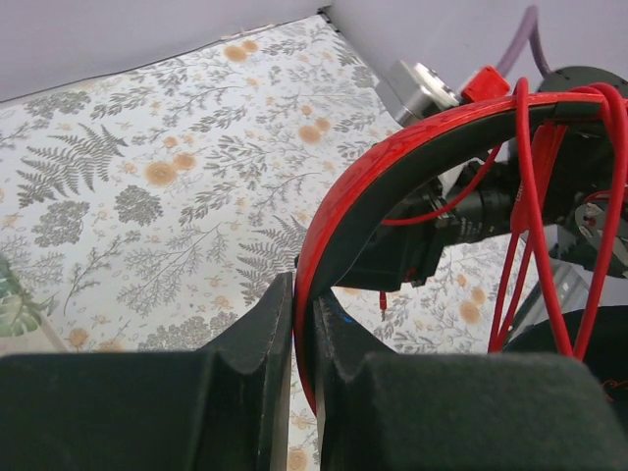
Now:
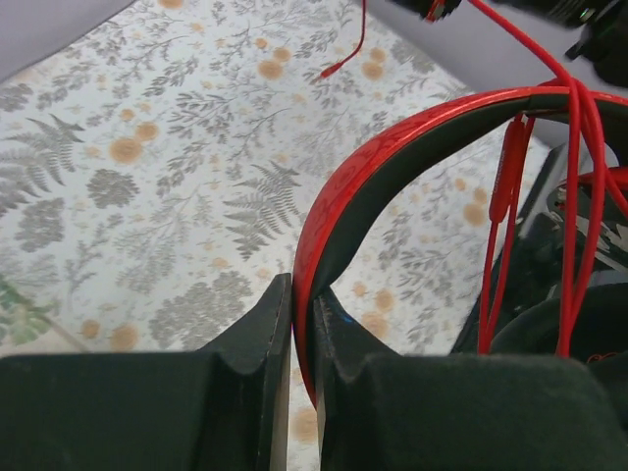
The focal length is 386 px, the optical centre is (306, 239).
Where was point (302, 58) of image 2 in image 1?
[340, 132]
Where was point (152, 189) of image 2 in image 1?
[175, 216]
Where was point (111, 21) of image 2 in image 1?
[178, 58]
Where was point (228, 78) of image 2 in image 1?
[270, 132]
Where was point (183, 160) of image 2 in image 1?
[211, 196]
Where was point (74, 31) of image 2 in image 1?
[144, 59]
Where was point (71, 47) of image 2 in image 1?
[136, 71]
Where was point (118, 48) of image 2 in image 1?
[178, 83]
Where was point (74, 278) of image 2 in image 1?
[76, 282]
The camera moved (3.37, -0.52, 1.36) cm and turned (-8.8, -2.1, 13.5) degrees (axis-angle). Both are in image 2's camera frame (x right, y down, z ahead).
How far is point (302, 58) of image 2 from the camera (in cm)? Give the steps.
Same point in image 1: (340, 132)
Lens distortion: small
Corrected for the turn = (340, 132) rotated by (8.8, 2.1, -13.5) degrees = (322, 58)
Shift in x = 322 - 302 = 20 px
Pixels from centre = 322 - 306 = 16 px
Depth = (focal length * move right - pixels from centre * move ahead) / shift = (386 * 3.37 - 16 * 1.36) / 20 = (1300.82 - 21.76) / 20 = 1279.06 / 20 = 64.0 cm
